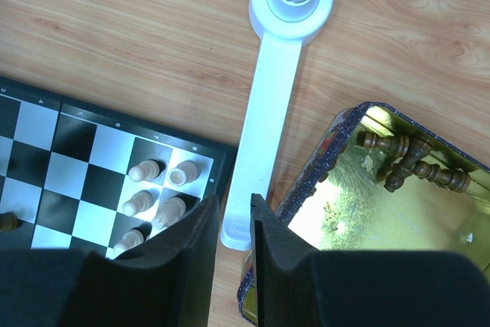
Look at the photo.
The gap between the jaw tips and the dark pawn at (6, 222) is about 20.6 centimetres.
The distance from the fingertips to the board at (62, 144) is 16.7 centimetres.
